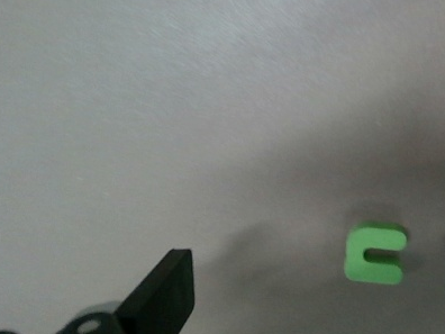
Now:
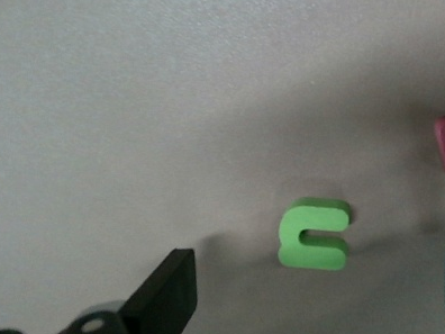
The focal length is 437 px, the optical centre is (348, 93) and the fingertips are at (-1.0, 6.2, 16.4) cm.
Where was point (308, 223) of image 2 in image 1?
[371, 243]
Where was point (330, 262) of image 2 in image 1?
[389, 277]
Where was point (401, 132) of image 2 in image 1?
out of view
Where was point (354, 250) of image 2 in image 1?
[410, 267]
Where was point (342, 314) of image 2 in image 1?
[396, 325]
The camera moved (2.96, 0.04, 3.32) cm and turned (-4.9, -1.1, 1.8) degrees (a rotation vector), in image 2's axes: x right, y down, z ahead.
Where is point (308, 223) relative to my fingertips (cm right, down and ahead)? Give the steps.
Same point in image 1: (371, 243)
Lens distortion: small
With the camera's turn undone = (371, 243) rotated by (4.9, 1.1, -1.8) degrees = (383, 202)
Disparity in x = 383 − 308 = 75 px
Pixels from centre = 383 − 348 = 35 px
Depth = (focal length × move right − pixels from centre × move ahead) ÷ disparity = (437 × 2.96 − 35 × 3.32) ÷ 75 = (1293.52 − 116.2) ÷ 75 = 1177.32 ÷ 75 = 15.7 cm
Right of the camera = (x − centre x) × depth ÷ focal length = (308 − 348) × 15.7 ÷ 437 = -1.4 cm
Down from the camera = (y − centre y) × depth ÷ focal length = (223 − 93) × 15.7 ÷ 437 = 4.7 cm
From the fingertips = (right, down, depth) − fingertips = (-1.4, 4.7, 15.7) − (-1.0, 6.2, 16.4) = (-0.4, -1.5, -0.7) cm
Would the fingertips close on that exact spot? maybe
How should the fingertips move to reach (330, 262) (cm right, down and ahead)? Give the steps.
Same point in image 1: (389, 277)
Lens distortion: small
With the camera's turn undone = (389, 277) rotated by (4.9, 1.1, -1.8) degrees = (401, 233)
Disparity in x = 401 − 330 = 71 px
Pixels from centre = 401 − 348 = 53 px
Depth = (focal length × move right − pixels from centre × move ahead) ÷ disparity = (437 × 2.96 − 53 × 3.32) ÷ 71 = (1293.52 − 175.96) ÷ 71 = 1117.56 ÷ 71 = 15.7 cm
Right of the camera = (x − centre x) × depth ÷ focal length = (330 − 348) × 15.7 ÷ 437 = -0.6 cm
Down from the camera = (y − centre y) × depth ÷ focal length = (262 − 93) × 15.7 ÷ 437 = 6.1 cm
From the fingertips = (right, down, depth) − fingertips = (-0.6, 6.1, 15.7) − (-1.0, 6.2, 16.4) = (0.4, -0.1, -0.7) cm
Would the fingertips close on that exact spot? yes
